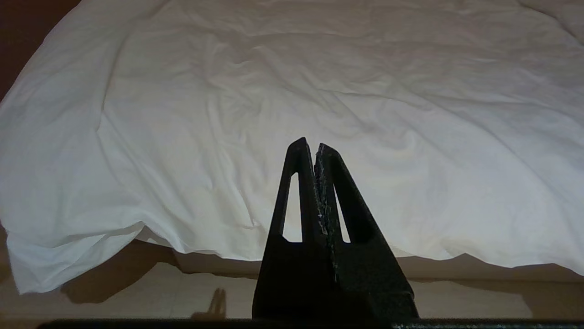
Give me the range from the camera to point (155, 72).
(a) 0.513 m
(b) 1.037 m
a
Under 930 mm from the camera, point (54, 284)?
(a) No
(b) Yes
b
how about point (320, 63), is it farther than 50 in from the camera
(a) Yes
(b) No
b
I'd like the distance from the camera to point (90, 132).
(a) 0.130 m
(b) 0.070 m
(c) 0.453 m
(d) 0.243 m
c
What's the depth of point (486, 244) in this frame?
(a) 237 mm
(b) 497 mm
b
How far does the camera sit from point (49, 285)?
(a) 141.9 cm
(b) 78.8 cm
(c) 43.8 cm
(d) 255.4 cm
c
